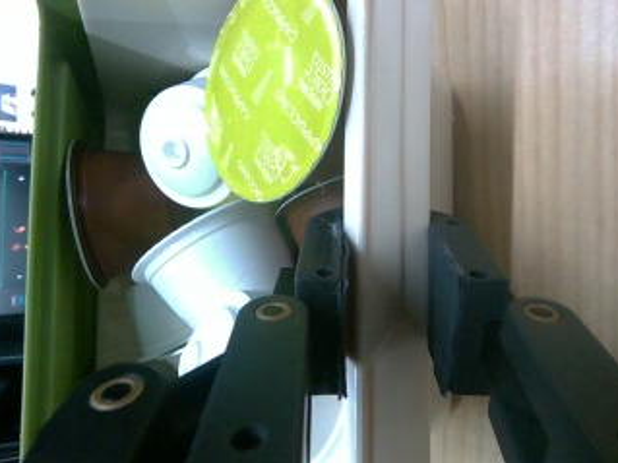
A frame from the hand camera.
Seen from the camera, the spot at pixel (x=219, y=223) lies at a depth of 119mm.
Seen from the camera, the spot at pixel (x=33, y=386) lies at a depth of 126mm.
Seen from the camera, the spot at pixel (x=541, y=221) lies at a depth of 114mm.
Seen from the camera, the spot at pixel (x=502, y=70) lies at a depth of 129mm.
Seen from the camera, the spot at pixel (x=28, y=351) lies at a depth of 126mm.
Seen from the camera, the spot at pixel (x=270, y=177) lies at a depth of 91mm.
